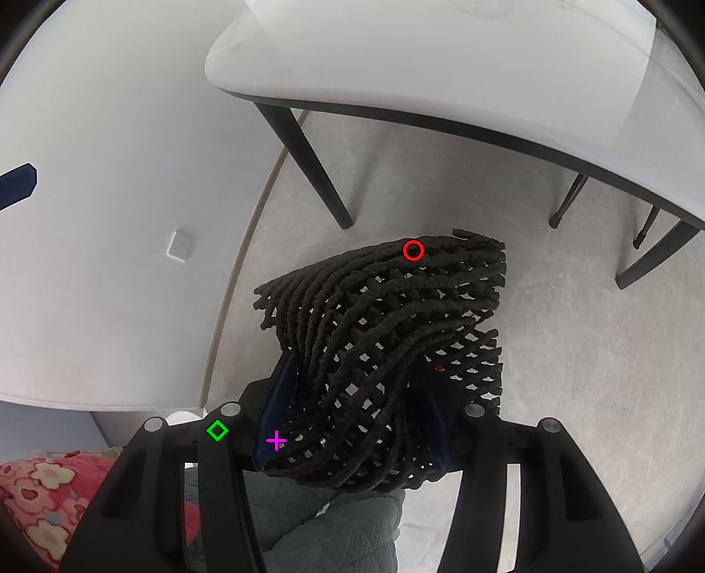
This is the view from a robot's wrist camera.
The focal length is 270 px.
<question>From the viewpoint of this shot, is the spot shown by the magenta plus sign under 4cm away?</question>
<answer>No.</answer>
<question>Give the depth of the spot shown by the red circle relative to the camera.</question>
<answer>~10.3cm.</answer>
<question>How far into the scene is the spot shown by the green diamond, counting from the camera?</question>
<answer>~6.2cm.</answer>
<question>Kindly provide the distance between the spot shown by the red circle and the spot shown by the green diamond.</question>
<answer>~9.2cm.</answer>
